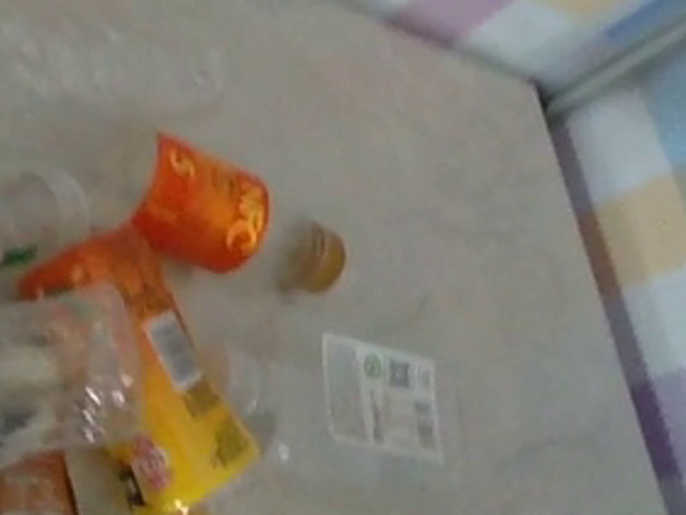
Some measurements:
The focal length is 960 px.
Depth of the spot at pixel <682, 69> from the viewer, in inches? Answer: Around 35.4 in.
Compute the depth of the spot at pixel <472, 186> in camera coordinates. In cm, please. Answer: Around 78.2 cm.
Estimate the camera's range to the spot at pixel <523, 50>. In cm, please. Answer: Around 89.8 cm.
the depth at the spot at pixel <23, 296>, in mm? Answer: Around 428 mm.
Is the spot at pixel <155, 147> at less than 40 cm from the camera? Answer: No.
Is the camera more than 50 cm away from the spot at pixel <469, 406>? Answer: Yes.
